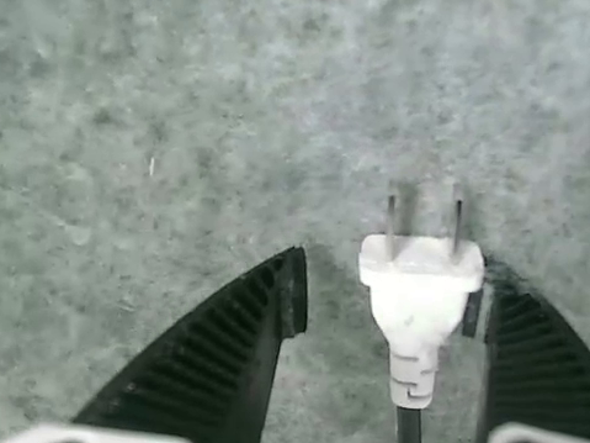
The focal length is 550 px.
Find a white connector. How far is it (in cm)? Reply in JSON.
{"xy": [420, 278], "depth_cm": 10.6}
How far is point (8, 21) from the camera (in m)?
0.114
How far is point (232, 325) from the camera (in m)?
0.102
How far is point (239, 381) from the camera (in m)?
0.092
